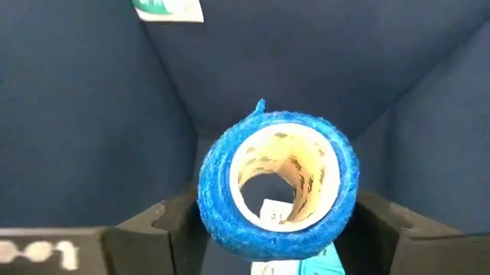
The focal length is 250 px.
**Judging by the image, how wide do you think the blue tape roll at pixel <259, 244> is?**
roughly 1.7 in

**Camera distance of the blue tape roll at pixel <259, 244>?**
Around 2.5 in.

